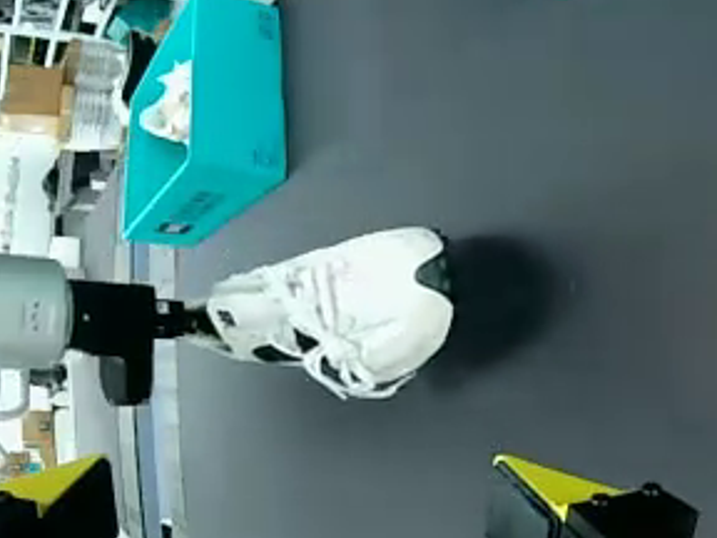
### what is distance between the shoe at (354, 310) and the shoebox at (195, 185)
Answer in inches. Leave out the unit.
16.6

### What would you say the width of the shoe is? Answer in inches. Leave out the unit.
4.2

